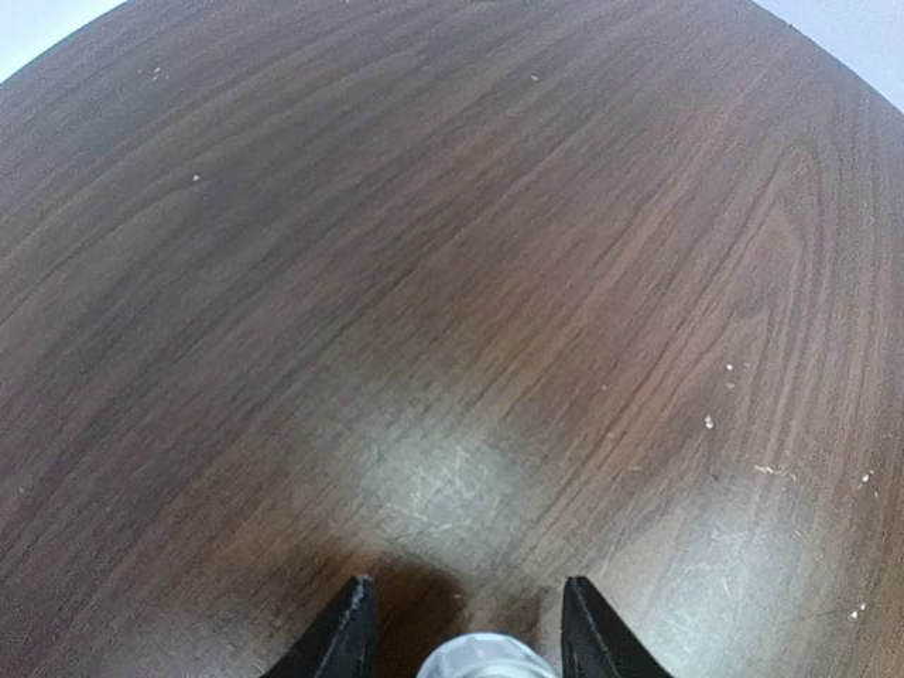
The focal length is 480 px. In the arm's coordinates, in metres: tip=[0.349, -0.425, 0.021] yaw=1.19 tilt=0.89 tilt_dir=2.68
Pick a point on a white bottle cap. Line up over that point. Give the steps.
White bottle cap: at (483, 658)
Spot straight below the gripper: (465, 597)
Gap right in the image ≈ 0.004 m
Gap up in the image ≈ -0.015 m
Image right, in the arm's axes = (cos(yaw), sin(yaw)) = (cos(1.19), sin(1.19)) = (0.372, 0.928)
Image up, in the arm's axes = (-sin(yaw), cos(yaw)) = (-0.928, 0.372)
Move = gap right * image right + gap up * image up = 0.004 * (0.372, 0.928) + (-0.015) * (-0.928, 0.372) = (0.015, -0.002) m
Target = tip + move = (0.349, -0.425) + (0.015, -0.002) = (0.364, -0.427) m
Distance to move = sqrt(0.015^2 + (-0.002)^2) = 0.015 m
Lined up before the move (within 0.02 m)? 0.015 < 0.02, so yes
